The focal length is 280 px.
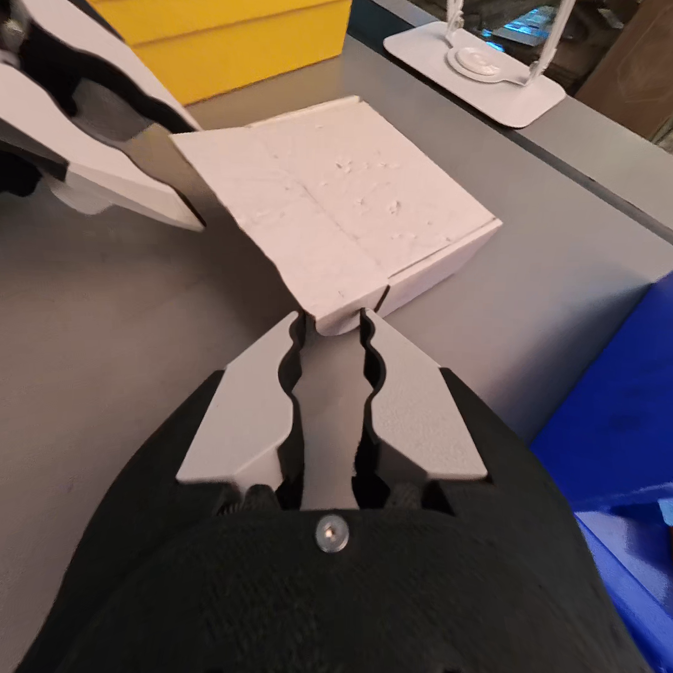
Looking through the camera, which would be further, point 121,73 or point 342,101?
point 342,101

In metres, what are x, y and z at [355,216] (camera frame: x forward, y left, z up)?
(0.169, -0.011, 0.072)

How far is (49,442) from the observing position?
151 millimetres

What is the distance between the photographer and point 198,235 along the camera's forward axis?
0.717 feet

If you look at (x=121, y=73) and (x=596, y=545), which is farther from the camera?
(x=121, y=73)

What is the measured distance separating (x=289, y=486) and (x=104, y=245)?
0.211m

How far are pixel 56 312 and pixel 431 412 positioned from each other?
231mm

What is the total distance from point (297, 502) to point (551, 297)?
0.828 ft

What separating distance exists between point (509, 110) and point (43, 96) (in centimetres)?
44.8

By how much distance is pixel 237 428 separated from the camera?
0.074 m

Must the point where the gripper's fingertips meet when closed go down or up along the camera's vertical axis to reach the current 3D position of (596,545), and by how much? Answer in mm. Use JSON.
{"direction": "down", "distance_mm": 99}

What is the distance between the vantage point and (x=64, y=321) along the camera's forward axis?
0.178 m

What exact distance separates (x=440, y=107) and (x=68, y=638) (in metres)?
0.467

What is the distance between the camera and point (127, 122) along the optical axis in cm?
17.6

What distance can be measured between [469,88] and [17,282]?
0.502 metres

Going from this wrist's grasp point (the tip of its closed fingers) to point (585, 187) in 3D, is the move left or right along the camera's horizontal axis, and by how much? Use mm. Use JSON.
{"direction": "right", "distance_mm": 277}

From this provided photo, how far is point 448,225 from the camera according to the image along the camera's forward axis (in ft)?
0.586

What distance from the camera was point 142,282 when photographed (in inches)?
7.72

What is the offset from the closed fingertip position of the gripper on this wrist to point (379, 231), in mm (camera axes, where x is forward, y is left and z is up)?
(13, -27, 49)

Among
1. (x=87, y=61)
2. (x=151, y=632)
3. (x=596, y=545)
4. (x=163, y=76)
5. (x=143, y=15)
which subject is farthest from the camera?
(x=163, y=76)

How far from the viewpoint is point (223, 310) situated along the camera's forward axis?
19.6 cm

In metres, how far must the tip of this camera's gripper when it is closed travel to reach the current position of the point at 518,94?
0.445

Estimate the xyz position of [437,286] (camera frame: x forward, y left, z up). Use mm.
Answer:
(228, -81, 40)

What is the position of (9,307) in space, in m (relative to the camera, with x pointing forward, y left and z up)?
(0.177, 0.205, 0.018)

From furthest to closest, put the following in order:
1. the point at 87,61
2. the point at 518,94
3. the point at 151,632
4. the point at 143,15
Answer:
the point at 518,94, the point at 143,15, the point at 87,61, the point at 151,632

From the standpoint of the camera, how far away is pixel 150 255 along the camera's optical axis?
0.674ft
